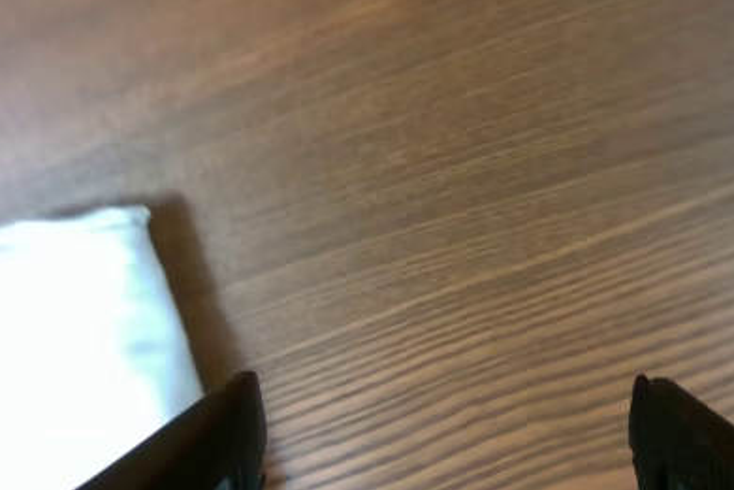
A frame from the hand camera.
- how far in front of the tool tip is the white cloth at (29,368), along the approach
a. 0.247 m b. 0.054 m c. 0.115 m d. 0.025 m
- c
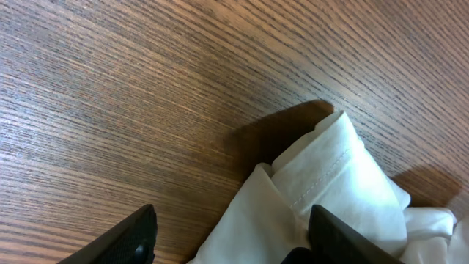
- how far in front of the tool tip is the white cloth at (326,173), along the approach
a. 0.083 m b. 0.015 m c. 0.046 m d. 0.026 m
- d
